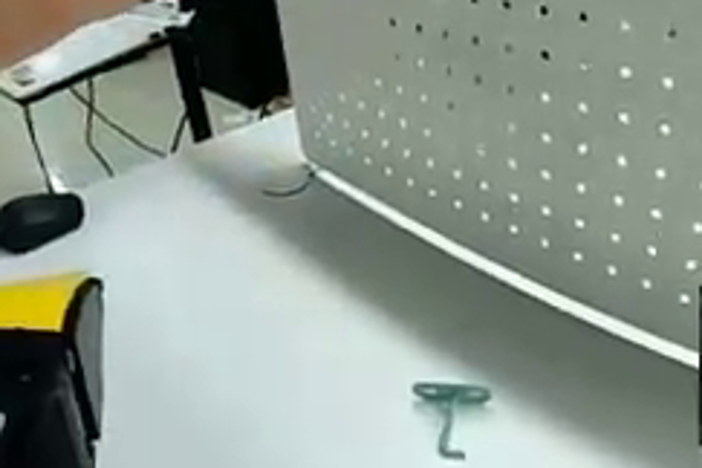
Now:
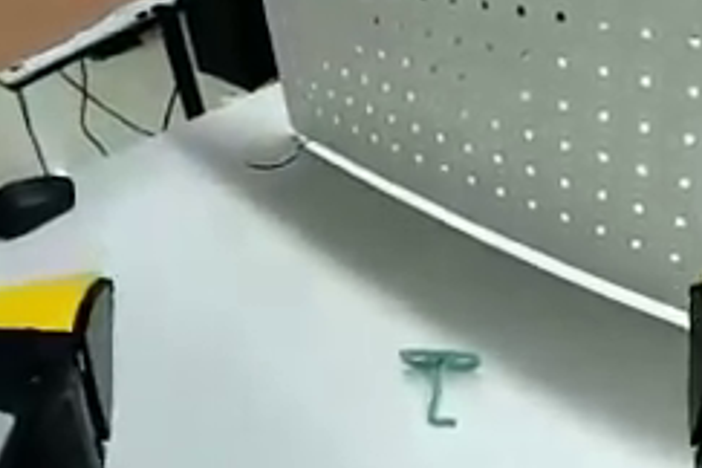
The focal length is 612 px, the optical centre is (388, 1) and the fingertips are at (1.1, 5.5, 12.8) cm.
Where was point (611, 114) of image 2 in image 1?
[628, 158]
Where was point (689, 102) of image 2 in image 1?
out of view
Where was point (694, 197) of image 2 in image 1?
out of view
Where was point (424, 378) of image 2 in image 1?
[435, 410]
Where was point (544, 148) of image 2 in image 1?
[560, 189]
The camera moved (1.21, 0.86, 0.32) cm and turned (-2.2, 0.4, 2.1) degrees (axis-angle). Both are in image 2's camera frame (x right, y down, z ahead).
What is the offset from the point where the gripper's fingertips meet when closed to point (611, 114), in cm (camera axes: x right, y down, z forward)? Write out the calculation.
Same point in image 1: (628, 158)
Lens distortion: too large to triangulate
Estimated depth: about 30.1 cm
Right of the camera: about 11.6 cm
Down from the camera: about 5.9 cm
Offset = (right, down, depth) - fingertips = (11.6, 5.9, 30.1) - (1.1, 5.5, 12.8) = (10.5, 0.4, 17.3) cm
Would closing now pinch that exact spot? no
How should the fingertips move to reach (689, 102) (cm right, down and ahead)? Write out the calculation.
Same point in image 1: out of view, so can't triangulate
Estimated depth: about 26.3 cm
Right of the camera: about 14.3 cm
Down from the camera: about 4.8 cm
Offset = (right, down, depth) - fingertips = (14.3, 4.8, 26.3) - (1.1, 5.5, 12.8) = (13.2, -0.7, 13.5) cm
Would closing now pinch that exact spot? no
